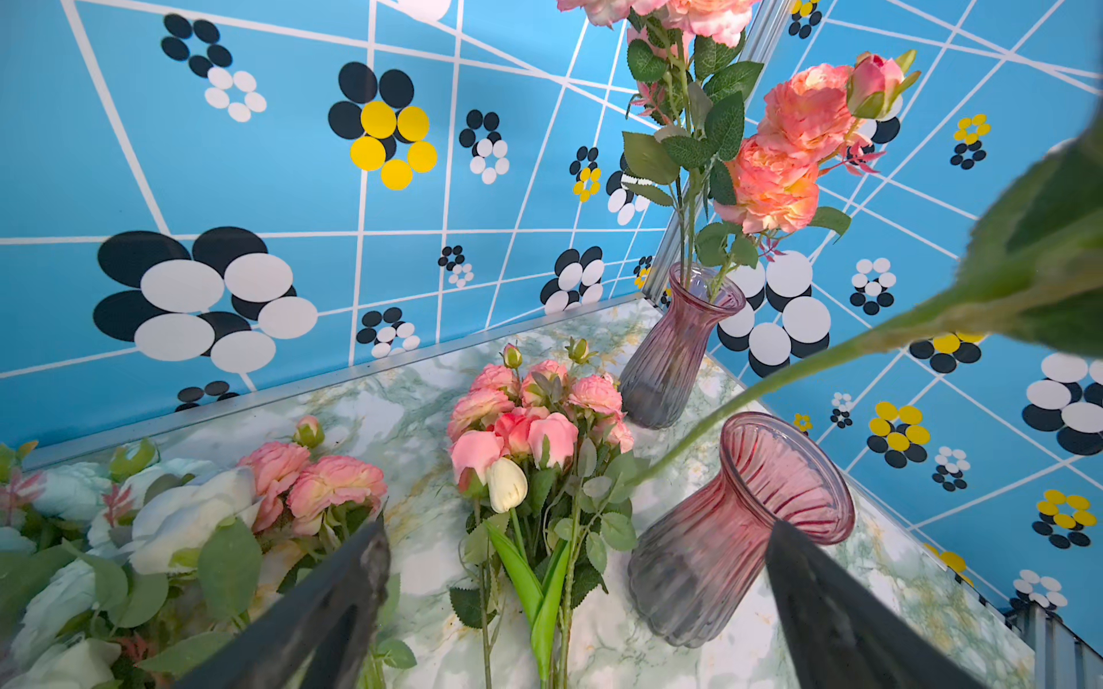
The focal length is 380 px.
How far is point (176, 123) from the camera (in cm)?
30.7
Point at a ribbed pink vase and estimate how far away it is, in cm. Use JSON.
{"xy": [695, 565], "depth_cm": 33.3}
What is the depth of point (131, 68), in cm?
27.7
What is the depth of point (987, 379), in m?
0.520
